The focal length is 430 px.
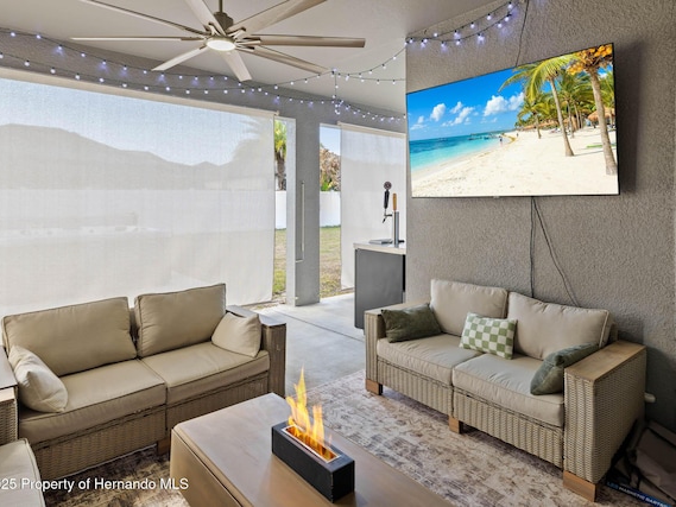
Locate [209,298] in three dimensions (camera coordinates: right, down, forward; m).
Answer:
(-0.93, 0.33, 3.19)

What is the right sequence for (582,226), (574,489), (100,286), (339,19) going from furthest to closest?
(100,286)
(339,19)
(582,226)
(574,489)

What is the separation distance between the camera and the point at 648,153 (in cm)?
251

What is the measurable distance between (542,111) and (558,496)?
2282mm

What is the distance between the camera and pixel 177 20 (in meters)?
3.59

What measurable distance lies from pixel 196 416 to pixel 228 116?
358 cm

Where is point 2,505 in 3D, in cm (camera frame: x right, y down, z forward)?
(-114, 86, 151)

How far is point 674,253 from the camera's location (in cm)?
244

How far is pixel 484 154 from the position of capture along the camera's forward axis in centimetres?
324

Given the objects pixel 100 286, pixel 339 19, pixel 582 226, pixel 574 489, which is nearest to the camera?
pixel 574 489

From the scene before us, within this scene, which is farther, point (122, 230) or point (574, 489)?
point (122, 230)

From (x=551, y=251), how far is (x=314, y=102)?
397cm

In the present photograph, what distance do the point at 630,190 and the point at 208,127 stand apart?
413 cm

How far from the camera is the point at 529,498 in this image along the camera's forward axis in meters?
2.07

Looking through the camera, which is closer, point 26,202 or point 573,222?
point 573,222

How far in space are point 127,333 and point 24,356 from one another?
0.60 metres

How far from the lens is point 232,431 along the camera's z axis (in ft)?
6.48

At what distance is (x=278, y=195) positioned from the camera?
613 cm

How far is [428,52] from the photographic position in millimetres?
3779

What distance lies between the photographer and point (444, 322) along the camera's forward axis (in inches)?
130

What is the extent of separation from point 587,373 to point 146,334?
2.61 m

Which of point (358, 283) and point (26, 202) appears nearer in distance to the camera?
point (26, 202)

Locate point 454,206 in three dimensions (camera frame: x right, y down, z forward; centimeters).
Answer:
(99, -40, 366)
